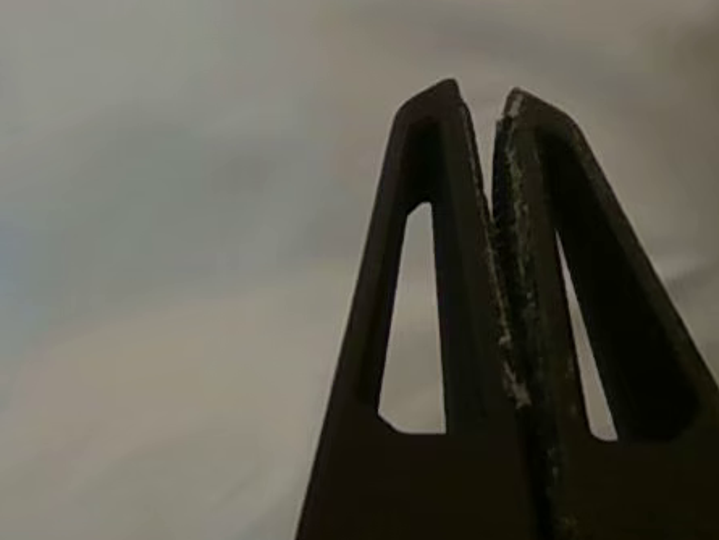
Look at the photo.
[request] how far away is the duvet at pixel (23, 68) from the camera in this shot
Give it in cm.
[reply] 48.8 centimeters, roughly.
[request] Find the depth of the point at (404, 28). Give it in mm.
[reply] Somewhere near 440 millimeters.
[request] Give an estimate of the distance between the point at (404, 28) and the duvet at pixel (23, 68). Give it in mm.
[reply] About 182 millimeters, straight-line.
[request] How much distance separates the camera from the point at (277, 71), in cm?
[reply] 43.9 centimeters or so.
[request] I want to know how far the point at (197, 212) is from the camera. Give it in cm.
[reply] It's 43.5 centimeters away.
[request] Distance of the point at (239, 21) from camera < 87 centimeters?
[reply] Yes.
